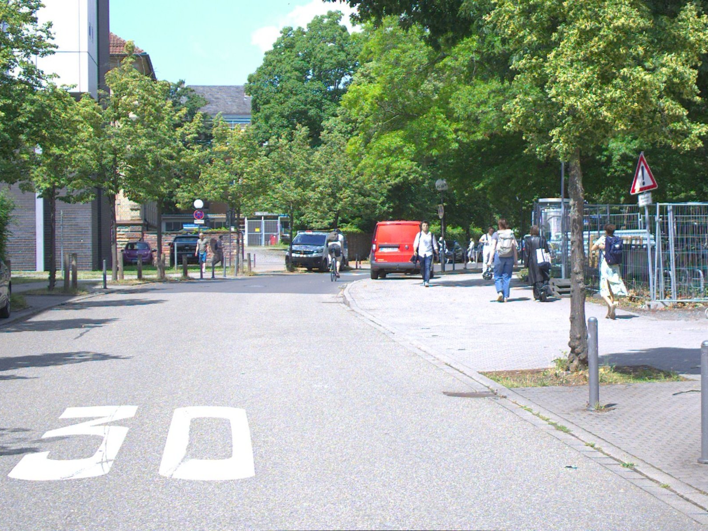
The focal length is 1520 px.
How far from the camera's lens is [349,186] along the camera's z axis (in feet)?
256

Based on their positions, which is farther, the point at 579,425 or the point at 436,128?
the point at 436,128

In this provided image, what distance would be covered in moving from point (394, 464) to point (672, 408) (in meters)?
4.06

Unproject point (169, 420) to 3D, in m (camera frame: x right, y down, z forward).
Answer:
(-1.50, 1.25, 12.36)

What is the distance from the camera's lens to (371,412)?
13.2m

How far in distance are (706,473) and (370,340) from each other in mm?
12429

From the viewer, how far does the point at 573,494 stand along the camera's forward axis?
907 cm

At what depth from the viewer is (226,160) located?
2100 inches

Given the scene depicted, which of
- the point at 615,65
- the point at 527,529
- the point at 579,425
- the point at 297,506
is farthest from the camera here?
the point at 615,65

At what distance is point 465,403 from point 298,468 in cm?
439

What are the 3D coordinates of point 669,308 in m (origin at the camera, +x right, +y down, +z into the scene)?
(5.94, 0.81, 28.45)

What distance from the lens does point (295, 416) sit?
12.8 m

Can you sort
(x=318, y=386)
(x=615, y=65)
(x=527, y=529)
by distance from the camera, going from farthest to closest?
(x=318, y=386) → (x=615, y=65) → (x=527, y=529)

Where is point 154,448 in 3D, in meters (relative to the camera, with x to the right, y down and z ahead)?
(-1.40, 1.27, 10.66)

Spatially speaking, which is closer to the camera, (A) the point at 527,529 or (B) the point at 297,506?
(A) the point at 527,529

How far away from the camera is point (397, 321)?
86.6 feet

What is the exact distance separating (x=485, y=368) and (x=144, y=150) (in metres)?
30.5

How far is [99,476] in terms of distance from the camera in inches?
369

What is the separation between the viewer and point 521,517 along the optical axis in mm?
8280

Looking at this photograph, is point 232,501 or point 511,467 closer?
point 232,501

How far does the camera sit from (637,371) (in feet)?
54.7

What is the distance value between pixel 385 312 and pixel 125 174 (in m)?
19.6

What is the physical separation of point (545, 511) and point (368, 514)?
3.33ft
